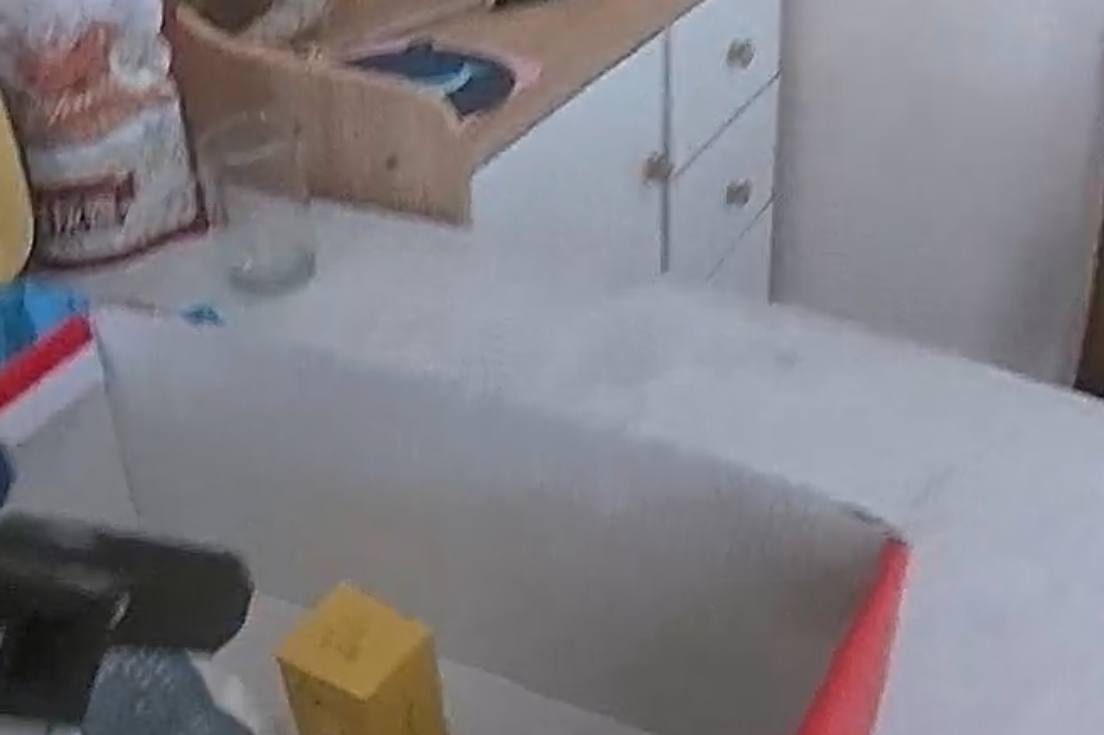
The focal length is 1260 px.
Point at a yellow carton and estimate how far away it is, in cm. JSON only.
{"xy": [356, 670], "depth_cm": 32.6}
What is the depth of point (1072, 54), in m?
0.972
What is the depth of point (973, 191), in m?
1.105
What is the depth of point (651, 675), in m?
0.373
